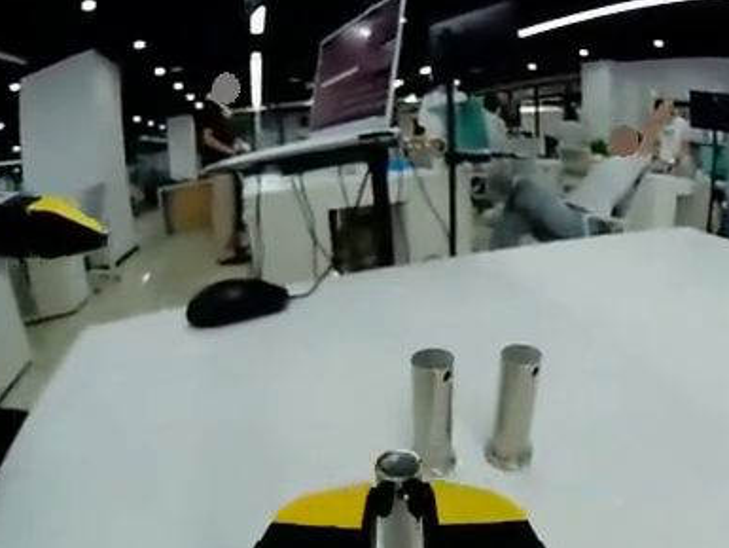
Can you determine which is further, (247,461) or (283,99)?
(283,99)

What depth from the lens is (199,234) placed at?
15.973 ft

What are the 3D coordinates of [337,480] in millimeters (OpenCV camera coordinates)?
(-15, 104, 183)

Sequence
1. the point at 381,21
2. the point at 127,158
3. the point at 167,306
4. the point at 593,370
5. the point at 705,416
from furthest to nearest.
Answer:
the point at 127,158 → the point at 167,306 → the point at 381,21 → the point at 593,370 → the point at 705,416

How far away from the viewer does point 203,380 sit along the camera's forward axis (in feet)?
0.94

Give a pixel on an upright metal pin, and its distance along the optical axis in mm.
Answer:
(398,541), 110 mm

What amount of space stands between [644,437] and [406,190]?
1.89m

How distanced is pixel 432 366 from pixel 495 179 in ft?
9.08

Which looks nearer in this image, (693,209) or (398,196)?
(398,196)

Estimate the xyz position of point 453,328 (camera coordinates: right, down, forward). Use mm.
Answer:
(77, 47, 341)

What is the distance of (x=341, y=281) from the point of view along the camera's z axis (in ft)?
1.59

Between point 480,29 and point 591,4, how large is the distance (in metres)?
3.01

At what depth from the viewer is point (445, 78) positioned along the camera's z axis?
5.537 ft

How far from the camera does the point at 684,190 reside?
257.8cm

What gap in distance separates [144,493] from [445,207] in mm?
1949

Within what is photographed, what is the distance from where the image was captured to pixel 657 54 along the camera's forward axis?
3.77 m

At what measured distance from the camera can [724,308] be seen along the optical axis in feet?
1.04

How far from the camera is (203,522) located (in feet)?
0.51
